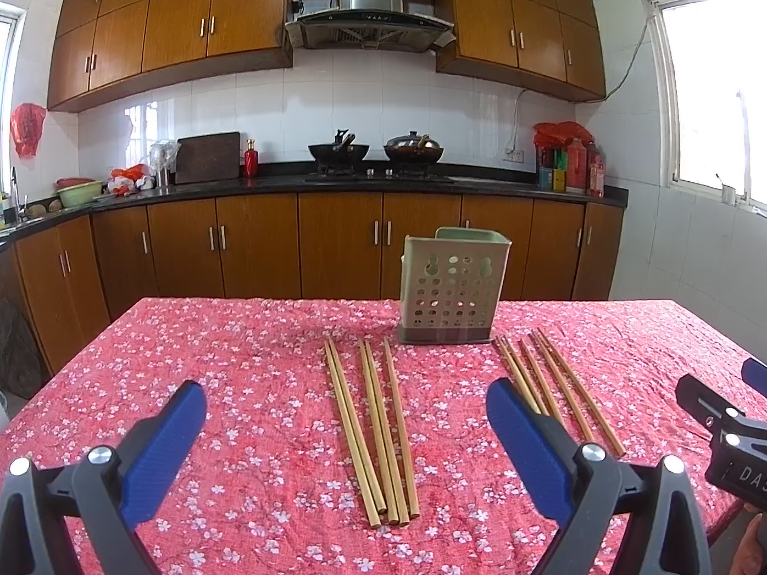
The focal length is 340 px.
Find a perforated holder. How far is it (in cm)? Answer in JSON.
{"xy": [454, 272], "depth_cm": 40.1}
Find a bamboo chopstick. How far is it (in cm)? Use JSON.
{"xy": [393, 378], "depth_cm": 36.2}
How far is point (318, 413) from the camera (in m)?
0.32
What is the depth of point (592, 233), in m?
1.59
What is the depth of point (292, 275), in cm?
158.6
